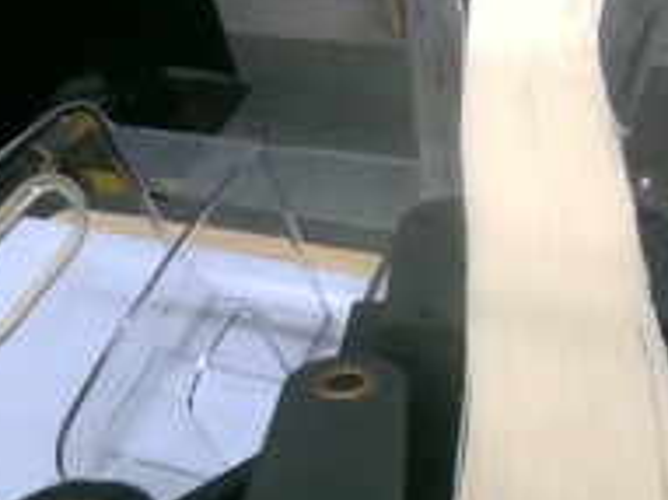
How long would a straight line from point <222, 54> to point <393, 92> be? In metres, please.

approximately 0.34 m

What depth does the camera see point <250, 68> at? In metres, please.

approximately 1.72 m

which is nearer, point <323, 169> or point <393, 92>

point <323, 169>

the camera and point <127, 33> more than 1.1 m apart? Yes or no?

yes

